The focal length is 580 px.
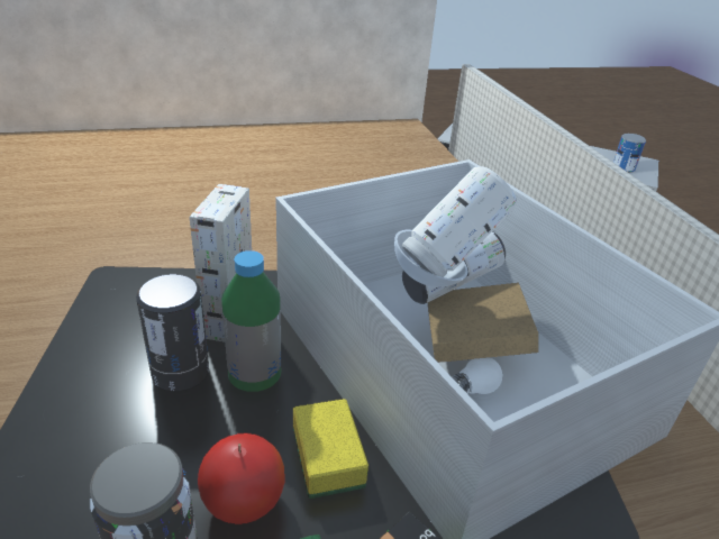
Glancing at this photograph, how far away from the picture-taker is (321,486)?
1.826 feet

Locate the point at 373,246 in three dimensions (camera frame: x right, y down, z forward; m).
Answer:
(0.020, -0.033, 0.826)

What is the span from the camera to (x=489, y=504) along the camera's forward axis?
49.9 centimetres

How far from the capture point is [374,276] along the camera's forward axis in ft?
2.821

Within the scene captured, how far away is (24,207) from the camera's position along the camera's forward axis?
3.223ft

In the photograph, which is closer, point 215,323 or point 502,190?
point 502,190

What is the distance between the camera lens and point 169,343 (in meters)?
0.619

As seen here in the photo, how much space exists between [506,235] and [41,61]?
0.992m

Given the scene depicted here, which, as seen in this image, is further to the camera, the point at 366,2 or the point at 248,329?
the point at 366,2

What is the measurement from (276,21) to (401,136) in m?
0.368

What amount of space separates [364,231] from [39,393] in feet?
1.434

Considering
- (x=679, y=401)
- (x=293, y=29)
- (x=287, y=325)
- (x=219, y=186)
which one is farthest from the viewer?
(x=293, y=29)

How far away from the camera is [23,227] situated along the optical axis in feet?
3.052

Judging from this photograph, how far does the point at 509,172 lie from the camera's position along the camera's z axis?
4.162 ft

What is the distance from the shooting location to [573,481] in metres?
0.577

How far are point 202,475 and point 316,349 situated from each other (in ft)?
0.756

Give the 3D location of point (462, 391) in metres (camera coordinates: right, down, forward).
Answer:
(0.081, 0.096, 0.460)

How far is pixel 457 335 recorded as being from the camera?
0.676m

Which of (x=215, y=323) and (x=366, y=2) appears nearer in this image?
(x=215, y=323)

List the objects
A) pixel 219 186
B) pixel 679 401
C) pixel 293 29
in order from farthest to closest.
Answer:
1. pixel 293 29
2. pixel 219 186
3. pixel 679 401

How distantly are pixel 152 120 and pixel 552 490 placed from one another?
1.119 meters

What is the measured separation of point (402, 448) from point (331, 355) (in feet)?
0.484

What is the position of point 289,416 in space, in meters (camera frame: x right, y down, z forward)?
(-0.078, 0.162, 0.647)
